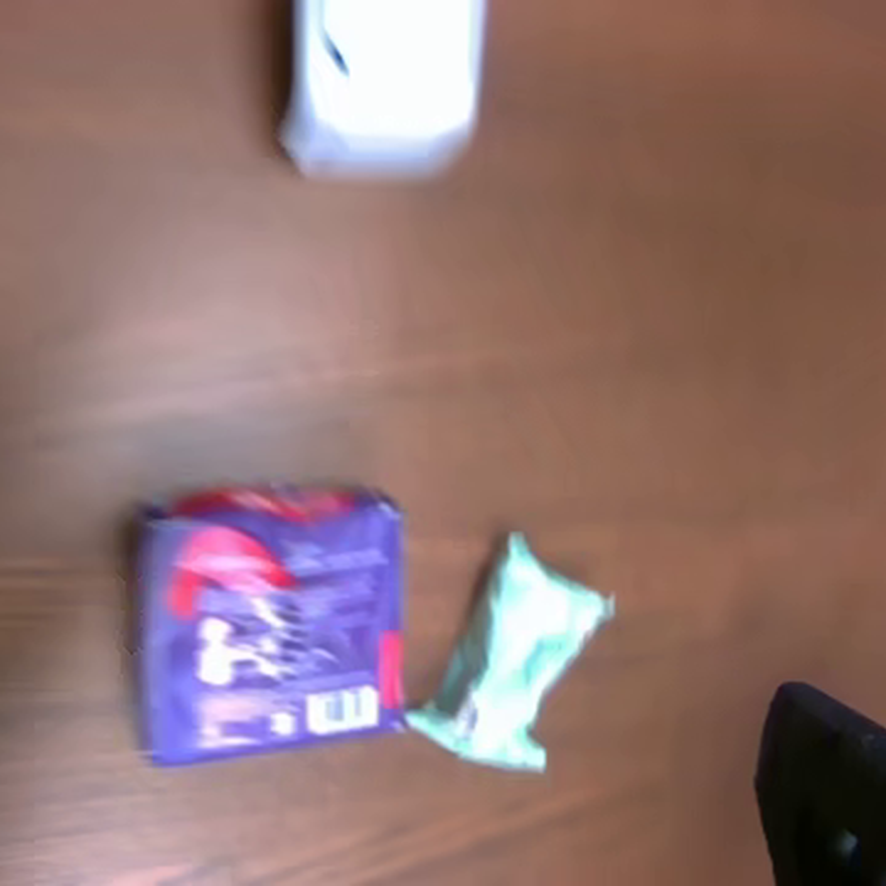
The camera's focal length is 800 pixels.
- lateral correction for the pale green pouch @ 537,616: right
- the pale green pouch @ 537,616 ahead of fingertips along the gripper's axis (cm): 30.1
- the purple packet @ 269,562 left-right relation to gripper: left
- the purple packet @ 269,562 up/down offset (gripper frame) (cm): down: 14.0
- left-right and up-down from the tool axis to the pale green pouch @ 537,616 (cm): right: 10.7; down: 22.0
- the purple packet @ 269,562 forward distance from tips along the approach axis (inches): 9.4
